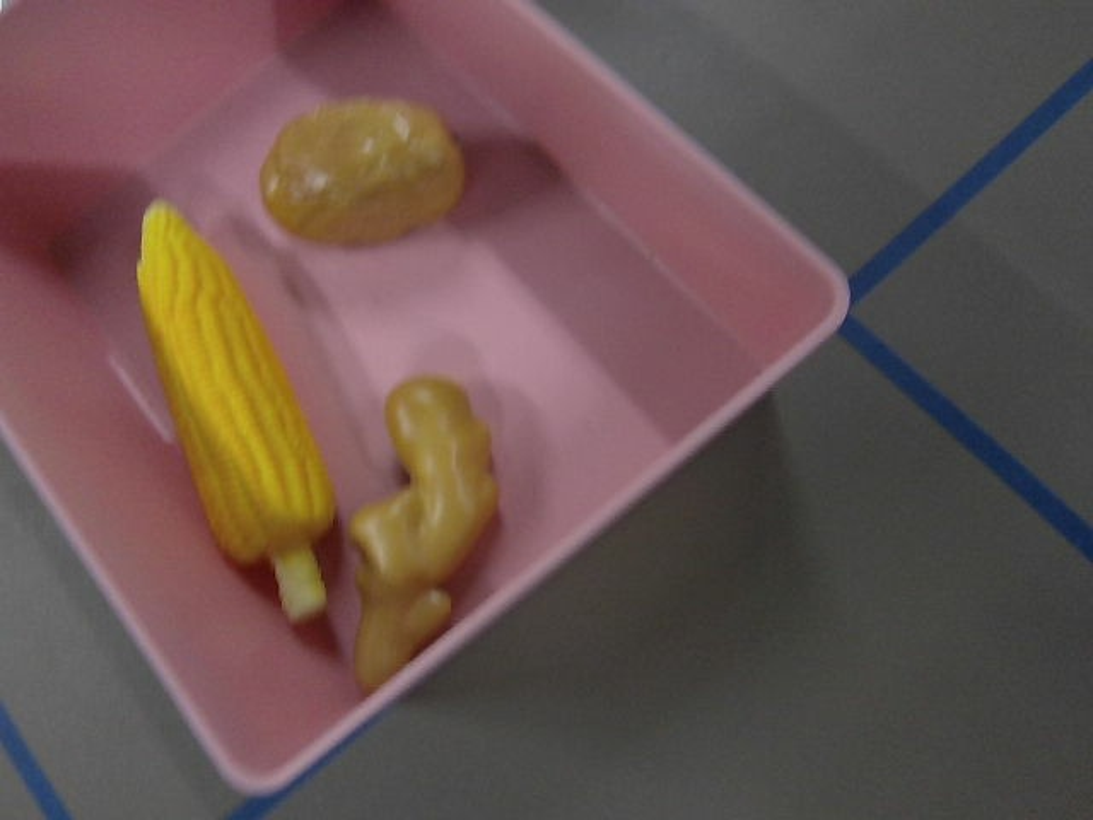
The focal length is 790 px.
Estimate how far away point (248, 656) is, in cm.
27.7
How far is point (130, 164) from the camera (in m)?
0.400
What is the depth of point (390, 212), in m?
0.359
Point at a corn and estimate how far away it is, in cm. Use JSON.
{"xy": [248, 445], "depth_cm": 31.4}
